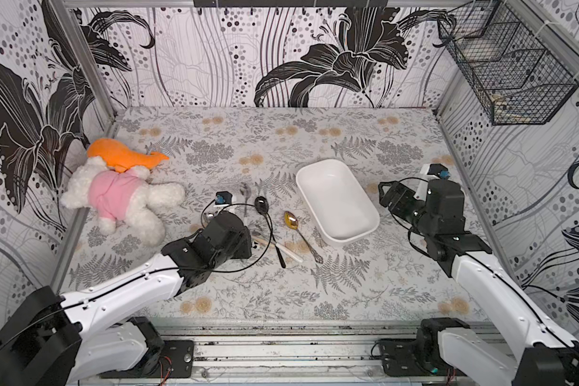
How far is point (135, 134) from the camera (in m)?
1.18
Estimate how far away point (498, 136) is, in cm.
99.0
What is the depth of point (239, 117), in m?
1.23
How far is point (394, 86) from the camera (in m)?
1.21
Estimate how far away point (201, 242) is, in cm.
64.7
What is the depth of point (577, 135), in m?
0.75
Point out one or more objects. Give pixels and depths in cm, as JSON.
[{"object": "white plush toy pink shirt", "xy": [114, 183], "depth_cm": 93.6}]
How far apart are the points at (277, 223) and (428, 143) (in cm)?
58.6
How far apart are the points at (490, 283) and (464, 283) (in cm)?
5.0
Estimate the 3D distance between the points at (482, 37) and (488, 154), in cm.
34.4
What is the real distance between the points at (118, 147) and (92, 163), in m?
0.09
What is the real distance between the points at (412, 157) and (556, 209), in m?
0.38
